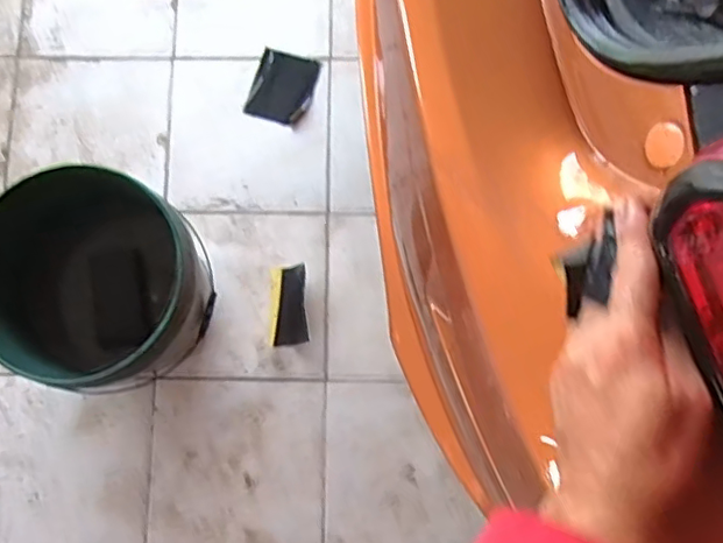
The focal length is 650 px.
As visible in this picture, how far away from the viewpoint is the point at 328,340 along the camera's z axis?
1150mm

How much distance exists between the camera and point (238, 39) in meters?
1.229

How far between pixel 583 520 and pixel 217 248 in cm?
92.0

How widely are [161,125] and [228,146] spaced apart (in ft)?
0.440

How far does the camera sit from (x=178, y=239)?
85.4 centimetres

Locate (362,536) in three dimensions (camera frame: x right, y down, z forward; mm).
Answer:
(1, 443, 1094)

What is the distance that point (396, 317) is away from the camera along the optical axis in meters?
0.766

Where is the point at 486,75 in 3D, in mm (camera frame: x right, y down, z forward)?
(97, -153, 517)

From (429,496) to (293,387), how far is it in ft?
0.954

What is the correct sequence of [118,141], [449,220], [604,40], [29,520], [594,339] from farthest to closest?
[118,141] > [29,520] > [449,220] > [604,40] > [594,339]

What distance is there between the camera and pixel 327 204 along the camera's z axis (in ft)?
3.895

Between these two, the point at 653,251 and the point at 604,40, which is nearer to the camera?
the point at 653,251

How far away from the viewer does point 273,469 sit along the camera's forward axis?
1112mm

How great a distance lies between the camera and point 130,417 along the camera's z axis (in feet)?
3.613

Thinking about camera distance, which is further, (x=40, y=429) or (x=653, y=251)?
(x=40, y=429)

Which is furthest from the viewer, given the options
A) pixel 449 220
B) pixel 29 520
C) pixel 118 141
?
pixel 118 141

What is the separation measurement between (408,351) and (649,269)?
0.413m

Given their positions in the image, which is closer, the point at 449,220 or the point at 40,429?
the point at 449,220

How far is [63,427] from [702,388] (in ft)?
3.430

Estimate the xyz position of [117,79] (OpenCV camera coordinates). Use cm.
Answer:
(-46.5, -36.4, 121.5)

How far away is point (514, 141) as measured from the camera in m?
0.498

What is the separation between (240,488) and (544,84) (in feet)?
2.819

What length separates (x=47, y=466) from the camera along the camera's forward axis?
1.098m
